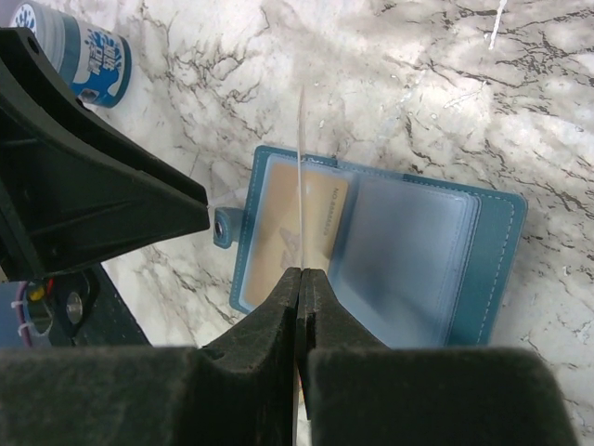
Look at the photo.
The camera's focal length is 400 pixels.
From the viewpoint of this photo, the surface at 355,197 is 19.5 cm away.
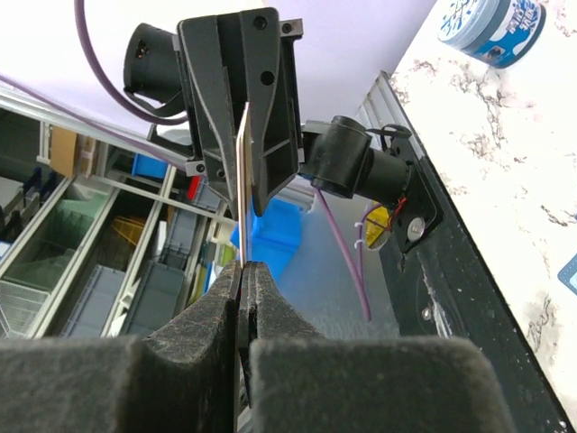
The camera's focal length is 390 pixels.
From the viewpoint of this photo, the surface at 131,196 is 269.1 cm away.
